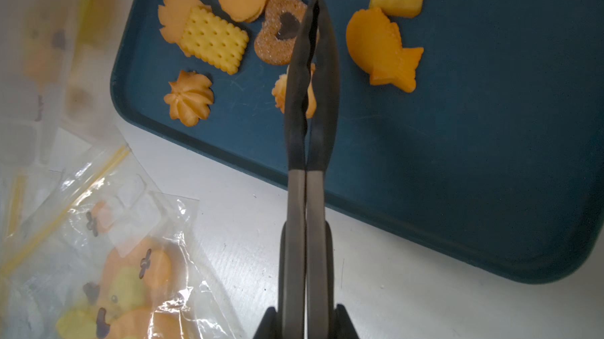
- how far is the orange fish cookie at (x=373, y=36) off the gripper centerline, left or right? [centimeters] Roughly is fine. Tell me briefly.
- Best guess: 5 cm to the right.
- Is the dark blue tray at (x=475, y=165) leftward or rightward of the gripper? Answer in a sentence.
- I'd say right.
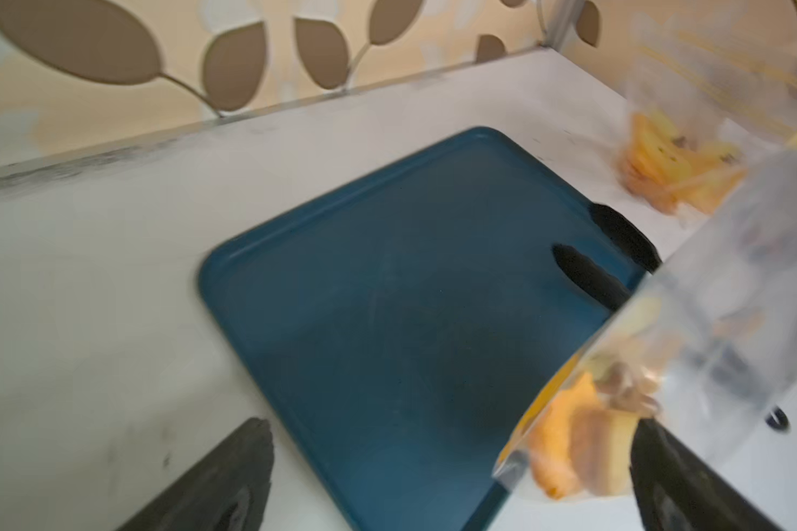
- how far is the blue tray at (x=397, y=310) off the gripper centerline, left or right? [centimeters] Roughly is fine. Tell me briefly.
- Best guess: 4 cm to the left.
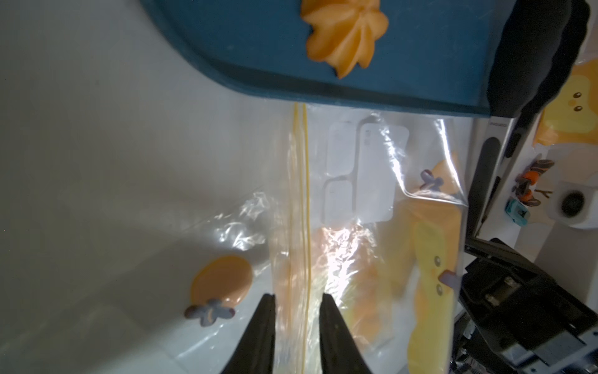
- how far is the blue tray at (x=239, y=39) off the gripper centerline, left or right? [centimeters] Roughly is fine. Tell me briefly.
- Best guess: 2 cm to the left.
